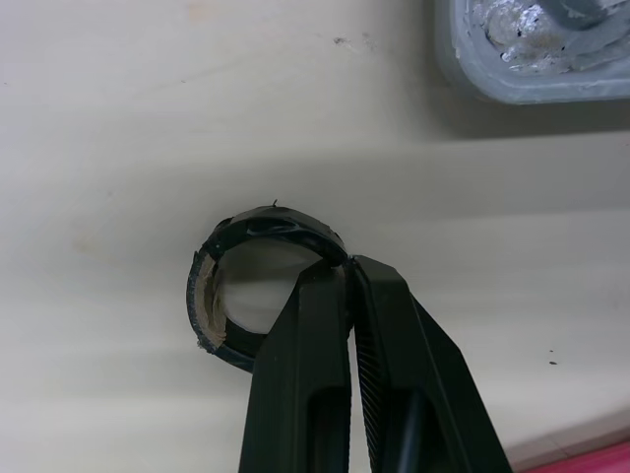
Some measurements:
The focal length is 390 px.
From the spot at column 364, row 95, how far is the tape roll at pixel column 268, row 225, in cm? Estimated: 3.9 cm.
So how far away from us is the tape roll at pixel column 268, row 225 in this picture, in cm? I'd say 8.8 cm.
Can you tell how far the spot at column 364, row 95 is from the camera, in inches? Estimated at 3.7 in.
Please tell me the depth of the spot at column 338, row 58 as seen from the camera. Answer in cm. It's about 9.2 cm away.
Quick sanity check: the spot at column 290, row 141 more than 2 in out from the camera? yep
